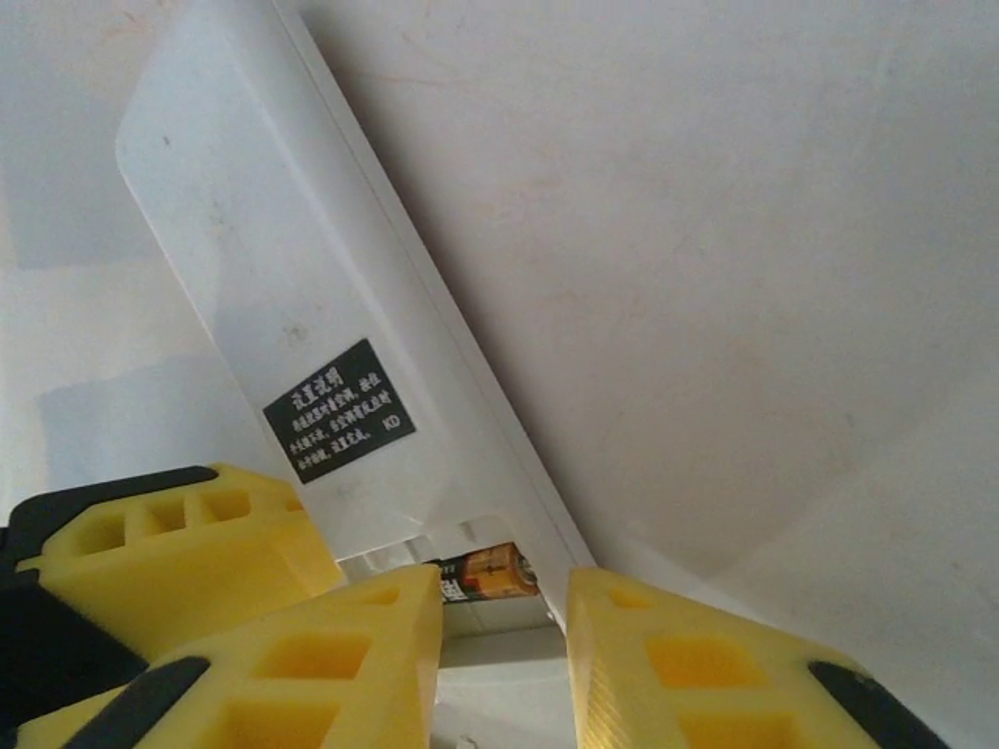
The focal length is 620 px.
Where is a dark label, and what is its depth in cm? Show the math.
Position in the image: (345, 412)
Edges: (314, 373), (358, 455)
Apparent span = √((358 − 314)² + (455 − 373)²) = 93 px
Actual span ≈ 1.7 cm
Depth = focal length × actual span ÷ apparent span = 620 × 1.7 ÷ 93 = 11.3 cm
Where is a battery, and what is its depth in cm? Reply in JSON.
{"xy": [494, 573], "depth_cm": 10.1}
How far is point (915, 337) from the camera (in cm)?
7.3
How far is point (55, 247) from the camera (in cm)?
20.0
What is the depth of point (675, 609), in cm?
7.5
